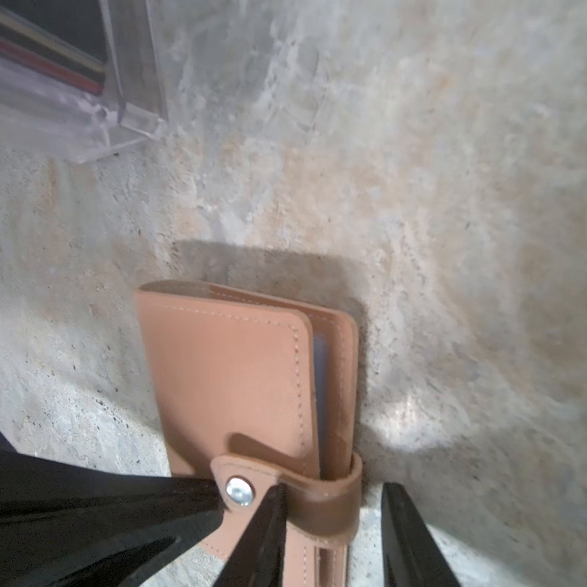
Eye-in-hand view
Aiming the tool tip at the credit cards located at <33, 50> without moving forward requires 65 millimeters to the left and 104 millimeters up.
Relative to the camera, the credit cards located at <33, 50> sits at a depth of 73 millimeters.
